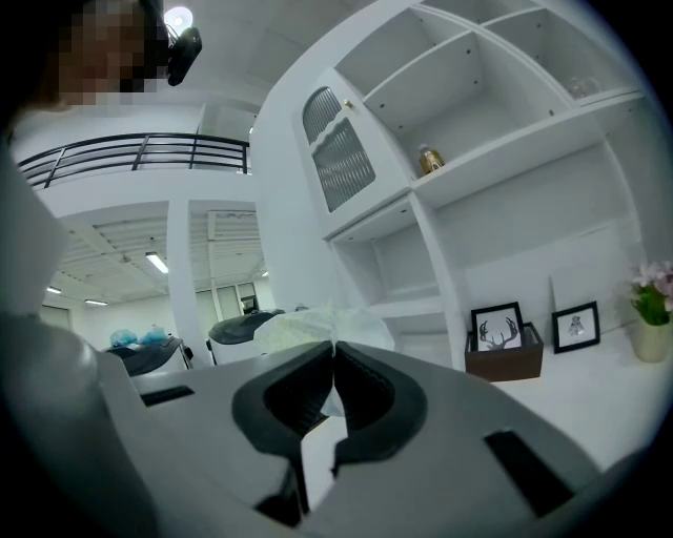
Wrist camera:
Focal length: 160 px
Hey, which is nearer the camera, the spot at pixel (x=204, y=223) or the spot at pixel (x=301, y=247)? The spot at pixel (x=301, y=247).
Hey, which is nearer the camera, the spot at pixel (x=277, y=148) or the spot at pixel (x=250, y=158)? The spot at pixel (x=277, y=148).
Hey, which is nearer the camera, the spot at pixel (x=281, y=221) or the spot at pixel (x=218, y=331)? The spot at pixel (x=218, y=331).
Can you tell how far the spot at pixel (x=197, y=204) is from the camera? 1.40 m.
how far away is the spot at pixel (x=218, y=331) from the spot at pixel (x=277, y=148) 1.60 m.
need distance the spot at pixel (x=281, y=221) to the spot at pixel (x=250, y=158) 1.67 m.
